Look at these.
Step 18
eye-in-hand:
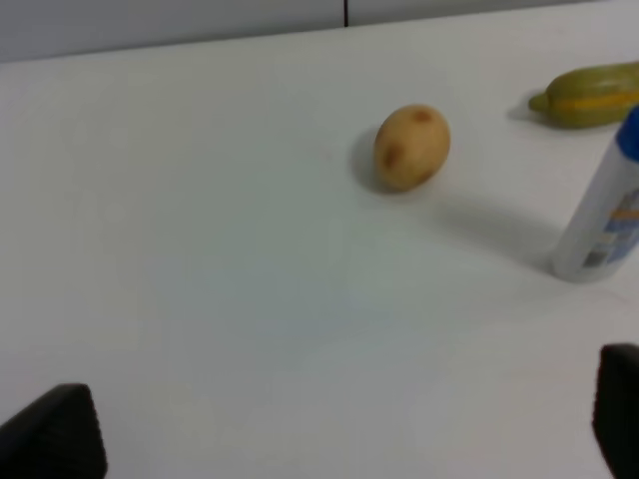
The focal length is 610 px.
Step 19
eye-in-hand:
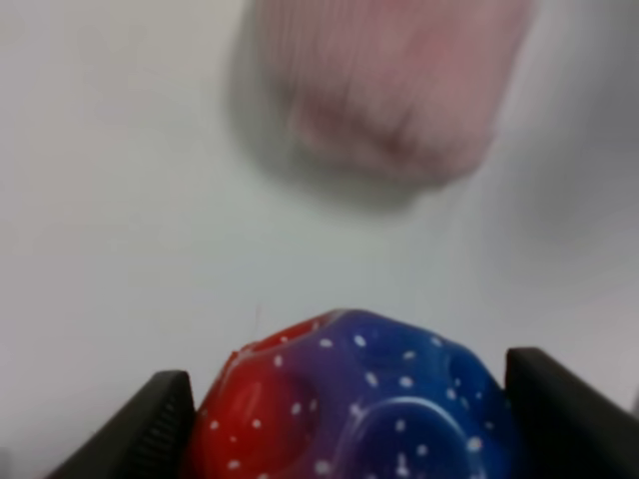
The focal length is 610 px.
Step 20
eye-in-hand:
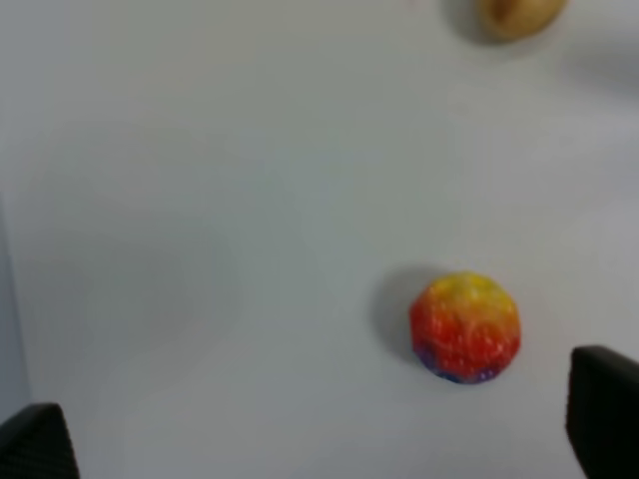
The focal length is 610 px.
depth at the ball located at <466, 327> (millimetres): 356
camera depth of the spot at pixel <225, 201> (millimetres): 456
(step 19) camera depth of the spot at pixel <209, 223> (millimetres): 264
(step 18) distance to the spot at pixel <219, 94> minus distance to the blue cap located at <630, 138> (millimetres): 274
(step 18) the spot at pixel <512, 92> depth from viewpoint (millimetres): 543
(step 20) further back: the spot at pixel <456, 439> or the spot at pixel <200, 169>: spot at pixel <200, 169>
